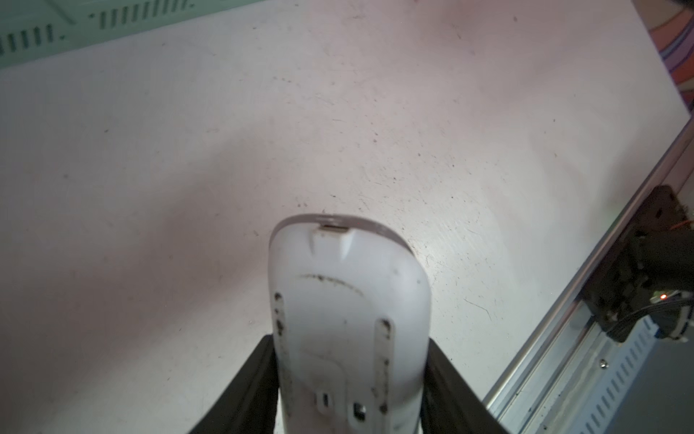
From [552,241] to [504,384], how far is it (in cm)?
14.7

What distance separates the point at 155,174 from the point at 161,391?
137 mm

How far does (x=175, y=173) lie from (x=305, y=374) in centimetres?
16.4

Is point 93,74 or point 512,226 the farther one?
point 512,226

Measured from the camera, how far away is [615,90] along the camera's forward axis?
0.30 meters

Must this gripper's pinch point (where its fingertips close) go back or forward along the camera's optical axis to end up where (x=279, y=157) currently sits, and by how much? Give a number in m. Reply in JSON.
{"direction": "forward", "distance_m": 0.097}

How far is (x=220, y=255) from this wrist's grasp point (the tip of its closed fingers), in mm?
126

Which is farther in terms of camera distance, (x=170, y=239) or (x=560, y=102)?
(x=560, y=102)

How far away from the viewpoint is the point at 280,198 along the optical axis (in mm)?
190

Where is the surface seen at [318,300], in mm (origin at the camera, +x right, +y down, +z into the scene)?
(-9, 23, 69)

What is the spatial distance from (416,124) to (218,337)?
23.0cm

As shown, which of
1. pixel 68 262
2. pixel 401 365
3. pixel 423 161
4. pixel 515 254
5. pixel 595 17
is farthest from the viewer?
pixel 595 17

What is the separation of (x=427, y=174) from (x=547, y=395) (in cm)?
24.2

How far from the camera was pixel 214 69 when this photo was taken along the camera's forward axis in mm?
184

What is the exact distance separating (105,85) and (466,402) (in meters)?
0.26

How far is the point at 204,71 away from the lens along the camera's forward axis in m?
0.18

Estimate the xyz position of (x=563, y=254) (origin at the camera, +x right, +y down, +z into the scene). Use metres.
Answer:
(0.234, 0.041, 0.264)

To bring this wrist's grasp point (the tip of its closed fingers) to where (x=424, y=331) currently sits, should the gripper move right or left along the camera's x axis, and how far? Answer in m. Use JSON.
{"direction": "right", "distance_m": 0.022}

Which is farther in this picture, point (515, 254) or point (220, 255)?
point (515, 254)

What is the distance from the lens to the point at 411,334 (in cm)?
6.8

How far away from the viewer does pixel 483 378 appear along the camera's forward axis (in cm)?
22.7

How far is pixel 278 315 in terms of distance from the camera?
0.07m

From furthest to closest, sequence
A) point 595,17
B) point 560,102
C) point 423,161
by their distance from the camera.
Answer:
point 595,17
point 560,102
point 423,161

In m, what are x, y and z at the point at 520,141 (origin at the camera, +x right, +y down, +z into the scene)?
(0.183, -0.072, 0.258)

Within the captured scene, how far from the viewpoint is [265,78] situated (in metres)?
0.19

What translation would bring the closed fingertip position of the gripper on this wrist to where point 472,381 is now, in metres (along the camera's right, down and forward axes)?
(0.114, 0.095, 0.128)

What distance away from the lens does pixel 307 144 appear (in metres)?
0.20
